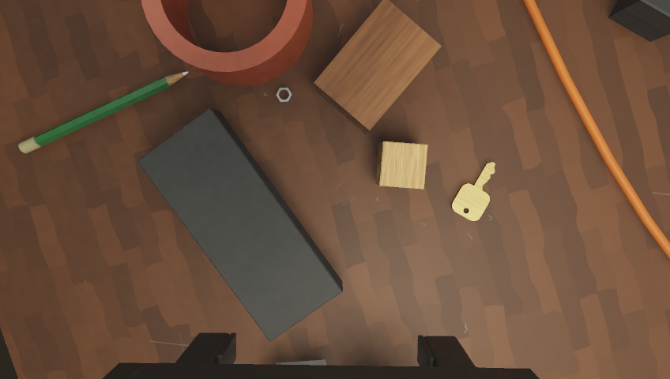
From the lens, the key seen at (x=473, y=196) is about 30.2 cm away.
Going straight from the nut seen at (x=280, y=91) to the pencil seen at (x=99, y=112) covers 12.5 cm.
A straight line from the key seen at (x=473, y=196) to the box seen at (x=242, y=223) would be 16.0 cm long.
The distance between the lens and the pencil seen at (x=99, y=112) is 29.7 cm.
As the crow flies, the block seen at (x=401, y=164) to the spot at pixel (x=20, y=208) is 27.2 cm.
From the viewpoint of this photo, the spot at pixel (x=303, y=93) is 30.2 cm away.
